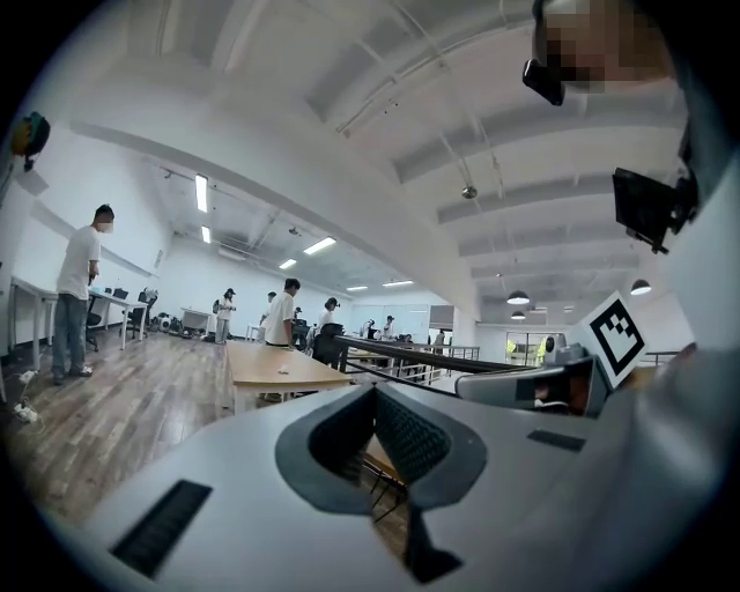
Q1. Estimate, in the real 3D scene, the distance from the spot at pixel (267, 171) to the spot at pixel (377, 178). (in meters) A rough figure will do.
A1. 1.55 meters

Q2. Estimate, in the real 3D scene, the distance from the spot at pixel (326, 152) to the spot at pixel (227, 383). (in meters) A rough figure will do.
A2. 2.84 meters

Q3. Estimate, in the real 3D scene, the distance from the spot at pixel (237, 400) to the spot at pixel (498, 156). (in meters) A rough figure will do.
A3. 3.86 meters

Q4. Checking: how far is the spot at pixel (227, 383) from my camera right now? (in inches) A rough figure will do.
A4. 59 inches

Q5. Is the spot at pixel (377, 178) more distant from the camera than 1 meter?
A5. yes

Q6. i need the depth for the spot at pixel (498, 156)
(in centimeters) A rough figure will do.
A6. 178 centimeters

